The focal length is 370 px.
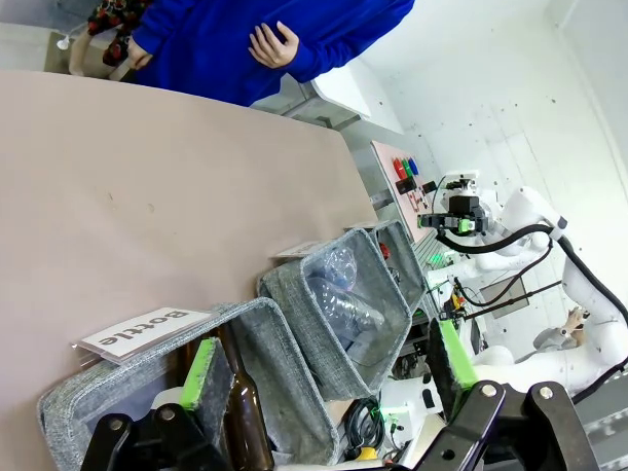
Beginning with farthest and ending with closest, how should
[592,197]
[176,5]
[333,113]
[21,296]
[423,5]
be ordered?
[333,113], [592,197], [423,5], [176,5], [21,296]

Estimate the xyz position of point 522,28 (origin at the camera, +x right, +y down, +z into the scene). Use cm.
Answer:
(190.1, -189.1, 264.9)

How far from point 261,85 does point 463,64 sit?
2867 millimetres

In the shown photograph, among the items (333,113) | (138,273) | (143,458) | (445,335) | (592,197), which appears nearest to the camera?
(143,458)

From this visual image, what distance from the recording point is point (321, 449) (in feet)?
1.37

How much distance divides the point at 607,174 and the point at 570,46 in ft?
3.88

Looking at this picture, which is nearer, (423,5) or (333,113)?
(423,5)

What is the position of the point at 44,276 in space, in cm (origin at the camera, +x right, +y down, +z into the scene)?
(-24.2, 3.6, 27.2)

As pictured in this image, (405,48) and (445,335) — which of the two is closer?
(445,335)

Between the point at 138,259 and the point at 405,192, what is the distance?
5.979 ft

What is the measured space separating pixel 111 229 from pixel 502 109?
3.32 meters

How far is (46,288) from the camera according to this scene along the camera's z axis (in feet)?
0.89

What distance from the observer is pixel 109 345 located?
27.3cm

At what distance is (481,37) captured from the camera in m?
2.82

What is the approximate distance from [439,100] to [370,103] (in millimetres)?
1398

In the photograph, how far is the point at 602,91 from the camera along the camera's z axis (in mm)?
2315

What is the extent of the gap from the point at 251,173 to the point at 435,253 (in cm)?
198.7

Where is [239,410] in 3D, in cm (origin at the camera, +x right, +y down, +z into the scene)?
(-7.5, 17.8, 34.6)

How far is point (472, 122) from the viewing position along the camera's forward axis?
3013mm

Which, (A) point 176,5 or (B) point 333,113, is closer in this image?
(A) point 176,5

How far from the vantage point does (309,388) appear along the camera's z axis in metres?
0.42

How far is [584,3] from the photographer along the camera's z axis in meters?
1.96

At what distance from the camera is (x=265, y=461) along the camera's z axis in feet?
1.08
